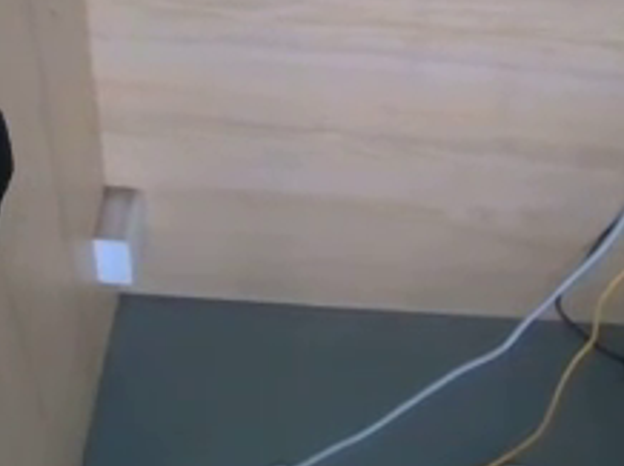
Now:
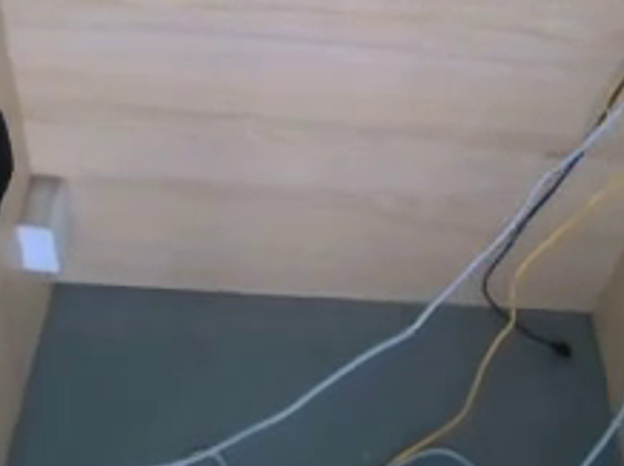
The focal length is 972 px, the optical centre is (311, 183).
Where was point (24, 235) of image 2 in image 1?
[99, 248]
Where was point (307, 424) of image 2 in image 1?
[383, 441]
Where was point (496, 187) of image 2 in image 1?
[578, 202]
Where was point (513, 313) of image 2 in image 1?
[594, 329]
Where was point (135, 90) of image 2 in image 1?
[219, 103]
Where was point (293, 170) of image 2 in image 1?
[373, 184]
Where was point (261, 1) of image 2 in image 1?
[355, 15]
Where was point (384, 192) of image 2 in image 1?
[464, 207]
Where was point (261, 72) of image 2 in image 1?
[349, 87]
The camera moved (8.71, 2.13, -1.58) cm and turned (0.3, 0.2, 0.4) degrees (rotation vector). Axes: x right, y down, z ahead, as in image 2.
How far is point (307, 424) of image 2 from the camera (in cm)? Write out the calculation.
Same point in image 1: (383, 441)
Lens distortion: small
Without the rotation = (383, 441) rotated by (-0.3, -0.2, -0.4) degrees = (382, 446)
Parallax in x = 382 - 307 = 75 px
Pixels from centre = 382 - 311 = 71 px
Depth = (focal length * move right - pixels from centre * move ahead) / parallax = (972 * 8.71 - 71 * (-1.58)) / 75 = (8466.12 - (-112.18)) / 75 = 8578.3 / 75 = 114.4 cm
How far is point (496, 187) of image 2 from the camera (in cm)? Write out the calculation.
Same point in image 1: (578, 202)
Lens distortion: small
Without the rotation = (578, 202) rotated by (-0.3, -0.2, -0.4) degrees = (575, 205)
Parallax in x = 575 - 496 = 79 px
Pixels from centre = 575 - 311 = 264 px
Depth = (focal length * move right - pixels from centre * move ahead) / parallax = (972 * 8.71 - 264 * (-1.58)) / 79 = (8466.12 - (-417.12)) / 79 = 8883.24 / 79 = 112.4 cm
